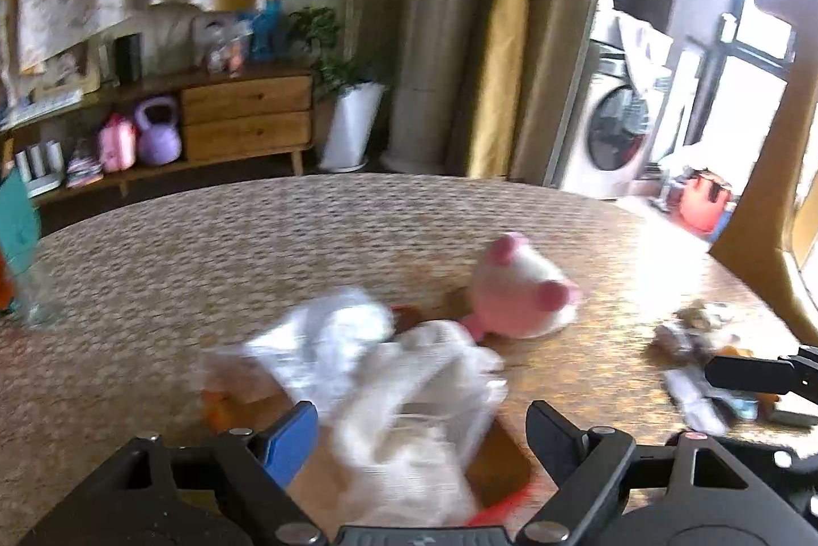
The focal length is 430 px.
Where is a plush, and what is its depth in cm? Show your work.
Location: (522, 295)
Edges: (476, 265), (546, 333)
Size in the image = √((546 − 476)² + (333 − 265)²) = 98 px
Real size ≈ 9.4 cm
Distance = focal length × real size / size in the image = 430 × 9.4 / 98 = 41.2 cm
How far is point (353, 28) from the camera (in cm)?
147.3
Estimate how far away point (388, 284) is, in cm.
47.4
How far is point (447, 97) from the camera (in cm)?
163.1
